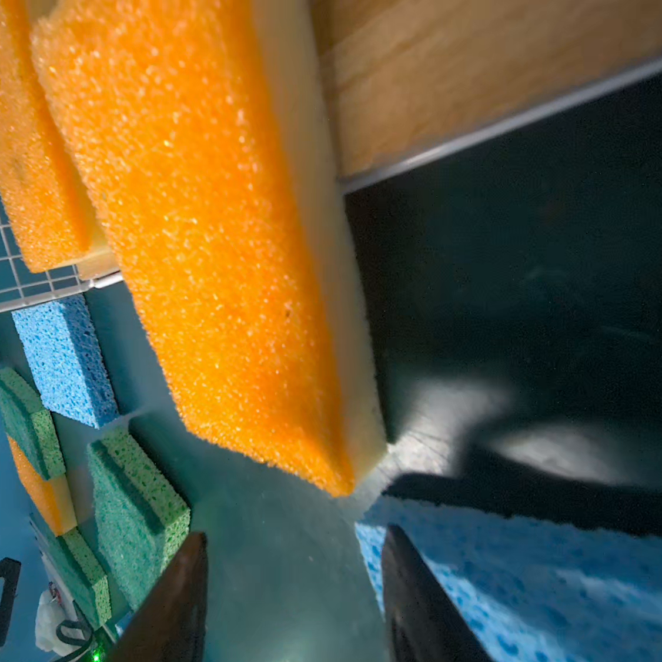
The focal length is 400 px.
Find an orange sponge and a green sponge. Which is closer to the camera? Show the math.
Orange sponge: at (183, 94), depth ~ 7.4 cm
Green sponge: at (26, 420), depth ~ 34.8 cm
Depths: 7.4 < 34.8
Closer: orange sponge
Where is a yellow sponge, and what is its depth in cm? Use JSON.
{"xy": [57, 233], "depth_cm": 14.2}
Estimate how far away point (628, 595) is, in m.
0.069
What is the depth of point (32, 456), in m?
0.366
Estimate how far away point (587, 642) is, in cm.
7.4
